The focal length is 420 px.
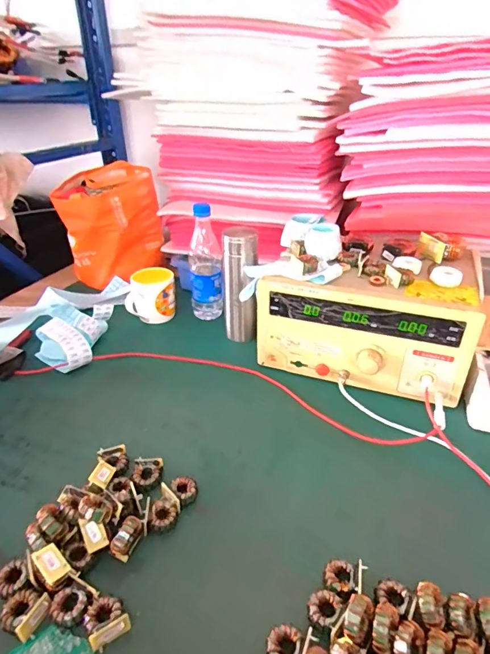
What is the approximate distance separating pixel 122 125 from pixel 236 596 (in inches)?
46.81

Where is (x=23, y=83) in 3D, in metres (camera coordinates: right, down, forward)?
(-0.523, -0.575, 0.982)

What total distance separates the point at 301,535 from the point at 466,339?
0.335 m

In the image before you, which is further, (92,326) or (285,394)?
(92,326)

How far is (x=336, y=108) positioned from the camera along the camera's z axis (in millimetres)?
825

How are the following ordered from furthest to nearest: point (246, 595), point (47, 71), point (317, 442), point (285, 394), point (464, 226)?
1. point (47, 71)
2. point (464, 226)
3. point (285, 394)
4. point (317, 442)
5. point (246, 595)

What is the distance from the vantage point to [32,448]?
1.875 ft

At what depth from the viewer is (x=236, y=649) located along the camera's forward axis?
0.377m

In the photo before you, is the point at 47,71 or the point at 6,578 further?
the point at 47,71

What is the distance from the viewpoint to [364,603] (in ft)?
1.209

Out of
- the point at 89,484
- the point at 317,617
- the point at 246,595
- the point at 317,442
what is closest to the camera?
the point at 317,617

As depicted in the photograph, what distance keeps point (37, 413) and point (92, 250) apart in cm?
41.3

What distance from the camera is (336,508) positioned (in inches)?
20.13

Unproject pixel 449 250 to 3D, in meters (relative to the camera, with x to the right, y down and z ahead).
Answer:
(0.327, -0.122, 0.666)

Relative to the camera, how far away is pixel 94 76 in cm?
110.7

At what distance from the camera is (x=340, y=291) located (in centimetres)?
59.6

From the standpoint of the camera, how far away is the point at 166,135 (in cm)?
92.4

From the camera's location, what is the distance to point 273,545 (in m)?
0.460

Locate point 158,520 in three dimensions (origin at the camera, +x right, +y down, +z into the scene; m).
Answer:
(-0.095, 0.212, 0.456)

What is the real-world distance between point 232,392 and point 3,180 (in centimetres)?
67.9

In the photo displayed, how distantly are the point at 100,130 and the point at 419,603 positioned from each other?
126.6 centimetres

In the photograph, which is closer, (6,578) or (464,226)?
(6,578)

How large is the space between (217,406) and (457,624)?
373 millimetres
